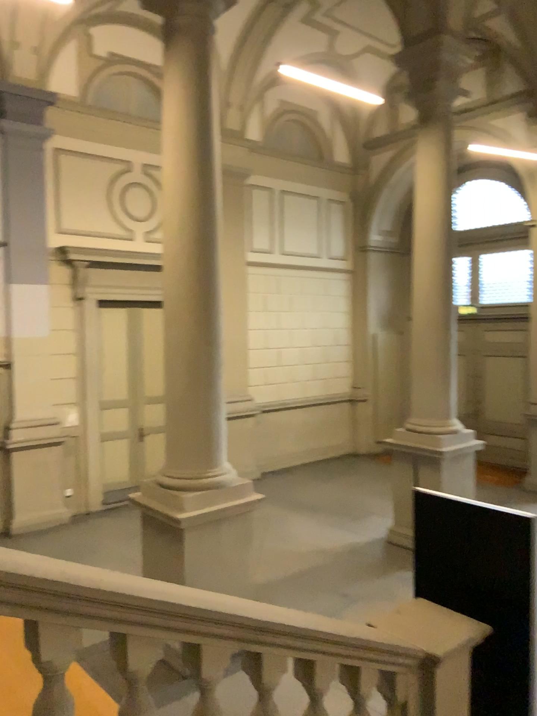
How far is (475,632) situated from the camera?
118 inches

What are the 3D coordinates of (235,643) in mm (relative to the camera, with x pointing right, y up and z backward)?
(-123, -1018, -2119)

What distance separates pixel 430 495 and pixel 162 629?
203 cm

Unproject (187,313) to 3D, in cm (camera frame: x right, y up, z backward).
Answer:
(-68, 35, -497)

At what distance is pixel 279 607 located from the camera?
2.39 m

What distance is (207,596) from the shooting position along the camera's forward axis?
6.72 feet

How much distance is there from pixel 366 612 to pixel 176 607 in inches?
64.9

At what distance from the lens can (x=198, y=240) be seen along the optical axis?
16.3 ft

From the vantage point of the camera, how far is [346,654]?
2.45 metres

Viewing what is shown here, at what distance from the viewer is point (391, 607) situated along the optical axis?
3271 millimetres

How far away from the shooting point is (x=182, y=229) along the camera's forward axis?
4.99 metres

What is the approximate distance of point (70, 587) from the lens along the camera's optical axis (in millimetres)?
1697

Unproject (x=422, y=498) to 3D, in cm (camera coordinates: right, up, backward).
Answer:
(90, -84, -353)

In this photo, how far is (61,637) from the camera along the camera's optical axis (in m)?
1.73
